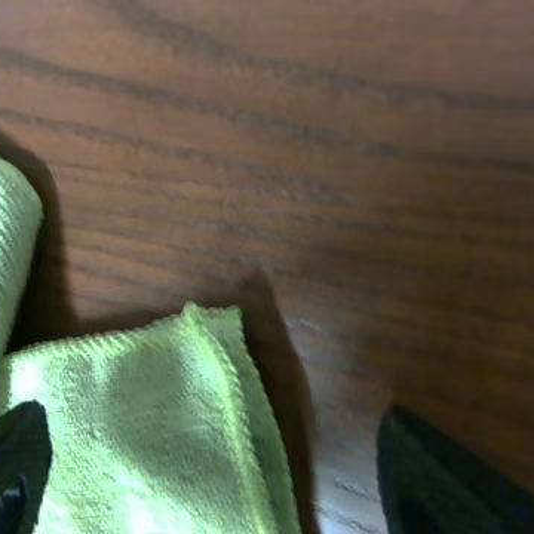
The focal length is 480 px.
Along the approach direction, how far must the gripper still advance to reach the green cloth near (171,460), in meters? Roughly 0.008 meters.
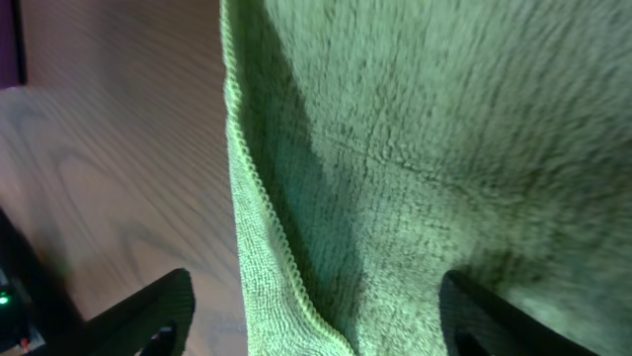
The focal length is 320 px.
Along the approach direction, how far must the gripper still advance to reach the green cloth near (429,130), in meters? Roughly 0.012 meters.
